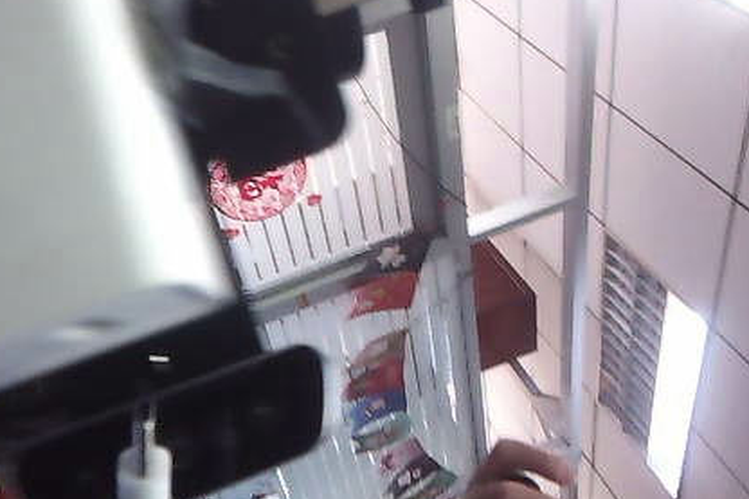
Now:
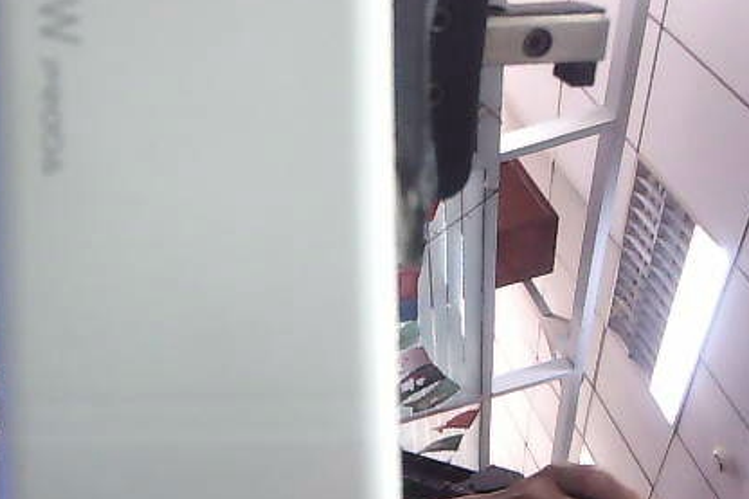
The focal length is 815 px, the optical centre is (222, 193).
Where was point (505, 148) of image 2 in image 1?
[474, 231]
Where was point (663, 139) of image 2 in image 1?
[625, 211]
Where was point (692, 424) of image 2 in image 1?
[693, 494]
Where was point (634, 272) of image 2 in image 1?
[617, 345]
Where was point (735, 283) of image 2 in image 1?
[714, 346]
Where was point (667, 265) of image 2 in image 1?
[647, 335]
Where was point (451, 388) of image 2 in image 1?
[448, 478]
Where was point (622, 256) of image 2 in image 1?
[602, 329]
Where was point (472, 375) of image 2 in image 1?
[469, 463]
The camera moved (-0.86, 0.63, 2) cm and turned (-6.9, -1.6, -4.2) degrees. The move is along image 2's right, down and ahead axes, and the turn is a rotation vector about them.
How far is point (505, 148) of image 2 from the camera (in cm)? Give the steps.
Same point in image 1: (474, 231)
Lens distortion: small
Without the rotation = (474, 231) rotated by (6.9, 1.6, 4.2) degrees = (499, 152)
Shift in x = 499 - 505 = -6 px, too small to triangulate
Estimated depth ≈ 232.8 cm
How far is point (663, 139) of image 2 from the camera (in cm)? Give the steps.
Same point in image 1: (625, 211)
Lens distortion: small
Without the rotation = (625, 211) rotated by (6.9, 1.6, 4.2) degrees = (656, 143)
Shift in x = 656 - 663 = -7 px, too small to triangulate
Estimated depth ≈ 260.8 cm
